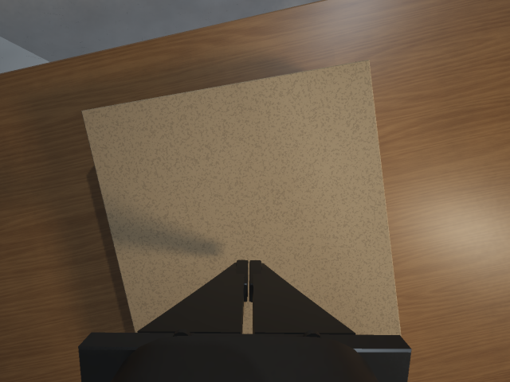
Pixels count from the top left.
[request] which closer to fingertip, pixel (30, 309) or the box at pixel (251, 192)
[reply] The box
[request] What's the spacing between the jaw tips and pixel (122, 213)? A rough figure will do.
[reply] 8 cm
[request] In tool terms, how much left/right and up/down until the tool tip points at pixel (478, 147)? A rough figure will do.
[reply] Right 18 cm; up 7 cm
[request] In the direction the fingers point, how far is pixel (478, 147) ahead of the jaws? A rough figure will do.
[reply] 6 cm
